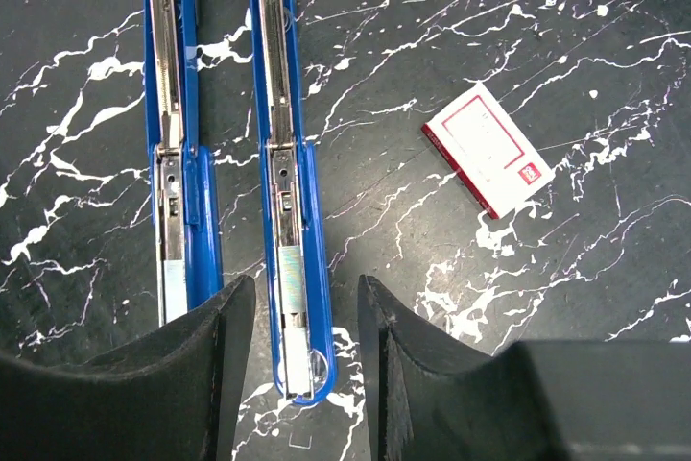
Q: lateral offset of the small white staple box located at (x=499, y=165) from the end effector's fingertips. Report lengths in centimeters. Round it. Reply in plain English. 11 cm to the right, more or less.
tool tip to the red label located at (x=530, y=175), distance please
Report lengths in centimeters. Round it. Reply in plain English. I estimate 15 cm.
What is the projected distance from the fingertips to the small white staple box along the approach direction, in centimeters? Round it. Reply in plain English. 9 cm in the pointing direction.
